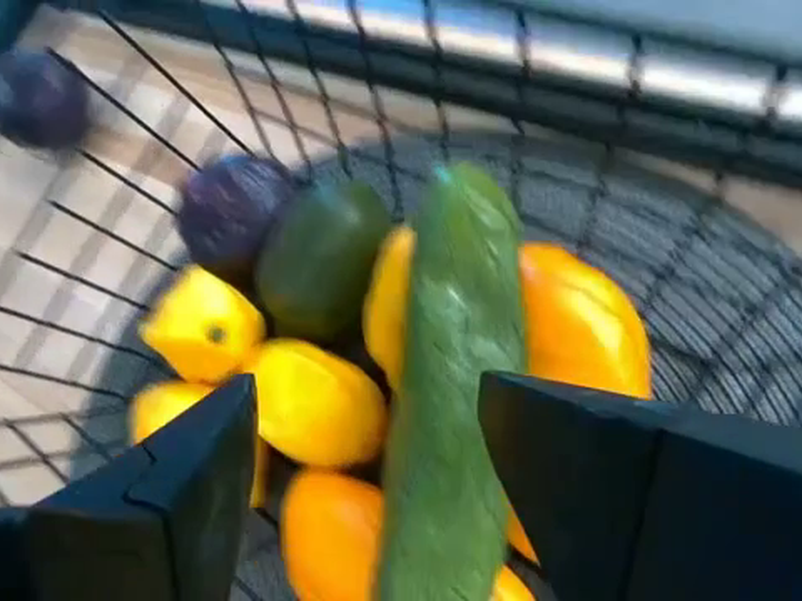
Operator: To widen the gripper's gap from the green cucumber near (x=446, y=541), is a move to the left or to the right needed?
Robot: Left.
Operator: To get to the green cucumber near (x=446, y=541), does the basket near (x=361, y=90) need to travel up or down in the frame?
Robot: Down.
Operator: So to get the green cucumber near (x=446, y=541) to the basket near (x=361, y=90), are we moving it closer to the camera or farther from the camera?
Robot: Farther.
